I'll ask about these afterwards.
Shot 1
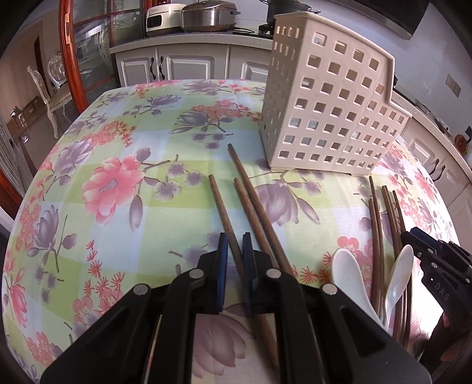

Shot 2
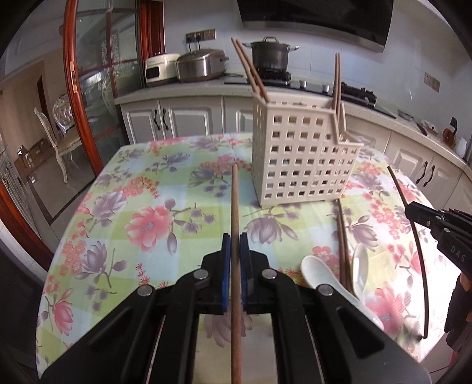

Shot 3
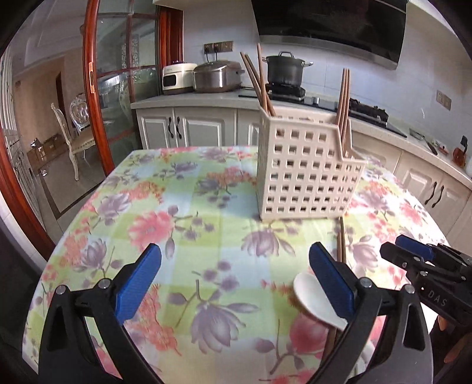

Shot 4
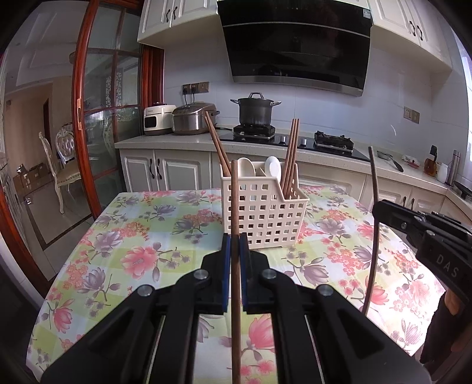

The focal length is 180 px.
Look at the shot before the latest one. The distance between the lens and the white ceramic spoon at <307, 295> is 6 in.
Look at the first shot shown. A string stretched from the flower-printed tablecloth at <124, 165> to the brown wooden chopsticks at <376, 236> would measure 11 in.
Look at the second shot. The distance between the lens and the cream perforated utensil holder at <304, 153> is 8 in.
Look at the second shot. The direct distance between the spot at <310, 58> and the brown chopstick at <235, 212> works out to 49 in.
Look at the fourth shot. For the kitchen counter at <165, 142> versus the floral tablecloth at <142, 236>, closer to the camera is the floral tablecloth.
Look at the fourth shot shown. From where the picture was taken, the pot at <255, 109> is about 36 in away.
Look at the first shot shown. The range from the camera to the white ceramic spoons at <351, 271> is 4 in.
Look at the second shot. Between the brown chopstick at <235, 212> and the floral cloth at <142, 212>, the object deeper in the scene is the floral cloth.
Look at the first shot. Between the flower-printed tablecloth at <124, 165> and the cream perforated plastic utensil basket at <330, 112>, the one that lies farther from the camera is the flower-printed tablecloth.
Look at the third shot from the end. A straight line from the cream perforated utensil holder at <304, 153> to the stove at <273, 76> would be 31 in long.
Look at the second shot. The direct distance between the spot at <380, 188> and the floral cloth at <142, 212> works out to 18 in.
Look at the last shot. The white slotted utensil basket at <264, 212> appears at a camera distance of 12 in.
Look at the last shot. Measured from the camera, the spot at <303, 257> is 12 in away.
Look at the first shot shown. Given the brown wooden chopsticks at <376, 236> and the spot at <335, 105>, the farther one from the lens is the brown wooden chopsticks at <376, 236>.
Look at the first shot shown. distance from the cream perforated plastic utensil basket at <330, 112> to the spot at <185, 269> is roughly 7 in
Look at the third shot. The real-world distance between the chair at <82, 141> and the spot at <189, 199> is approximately 95 in.
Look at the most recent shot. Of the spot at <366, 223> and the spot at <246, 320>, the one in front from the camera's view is the spot at <246, 320>.
